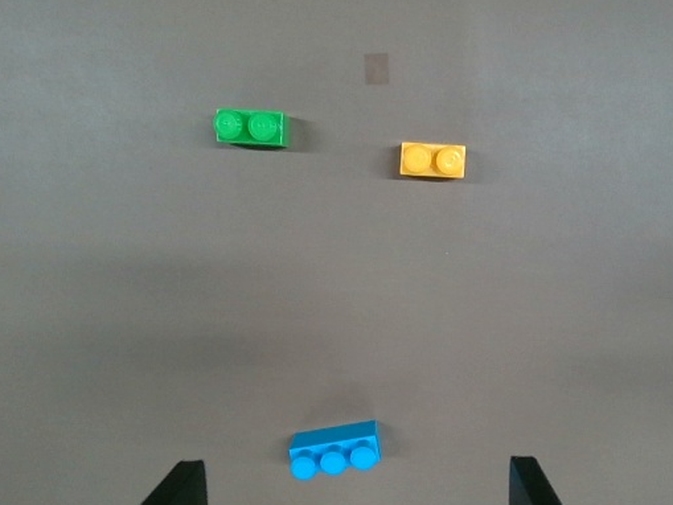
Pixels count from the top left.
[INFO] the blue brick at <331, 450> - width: 5.3 cm
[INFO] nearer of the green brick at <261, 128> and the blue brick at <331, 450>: The green brick
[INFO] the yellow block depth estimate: 49.0 cm
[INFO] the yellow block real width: 3.1 cm
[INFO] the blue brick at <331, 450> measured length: 9.4 cm
